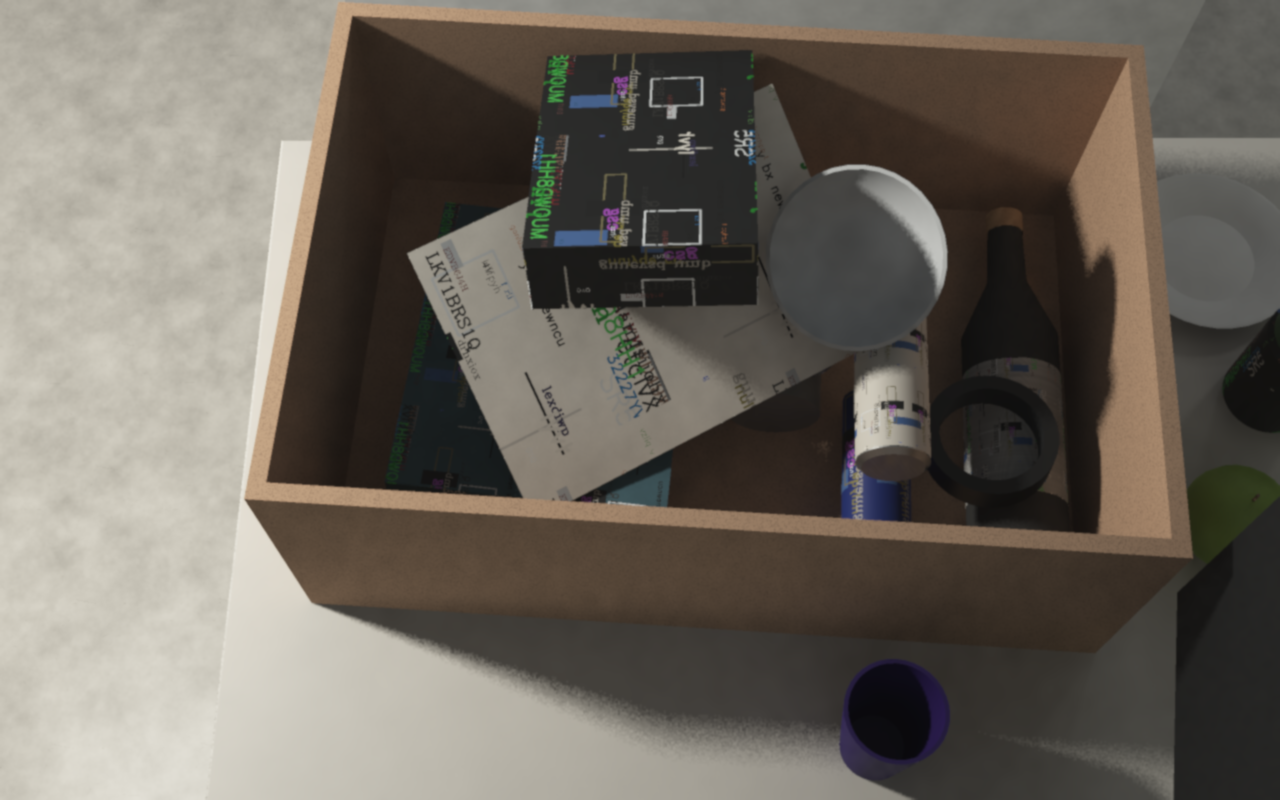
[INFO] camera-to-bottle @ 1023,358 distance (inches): 45.5
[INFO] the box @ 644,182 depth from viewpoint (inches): 40.2
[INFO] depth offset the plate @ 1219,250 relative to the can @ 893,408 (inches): 9.2
